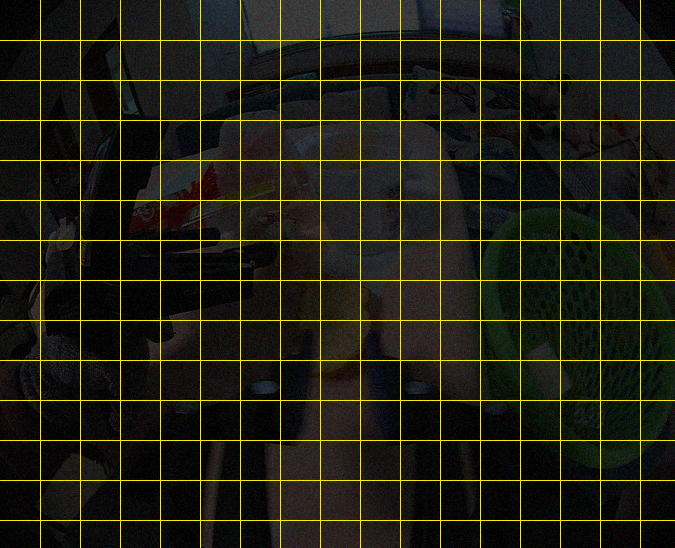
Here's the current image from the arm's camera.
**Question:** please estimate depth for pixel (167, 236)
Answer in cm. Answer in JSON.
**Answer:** {"estimate_cm": 18.3}

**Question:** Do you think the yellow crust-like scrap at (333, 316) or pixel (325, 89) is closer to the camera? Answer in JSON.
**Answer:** {"estimate": "yellow crust-like scrap at (333, 316)"}

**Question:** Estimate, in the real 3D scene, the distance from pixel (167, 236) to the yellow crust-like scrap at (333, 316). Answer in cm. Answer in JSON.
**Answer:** {"estimate_cm": 15.4}

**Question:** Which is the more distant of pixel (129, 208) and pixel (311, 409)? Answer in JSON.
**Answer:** {"estimate": "pixel (311, 409)"}

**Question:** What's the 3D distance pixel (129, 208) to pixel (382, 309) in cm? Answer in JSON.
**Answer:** {"estimate_cm": 18.0}

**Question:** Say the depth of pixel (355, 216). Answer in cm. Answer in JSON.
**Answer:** {"estimate_cm": 20.5}

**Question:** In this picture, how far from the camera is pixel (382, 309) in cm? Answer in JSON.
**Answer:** {"estimate_cm": 19.6}

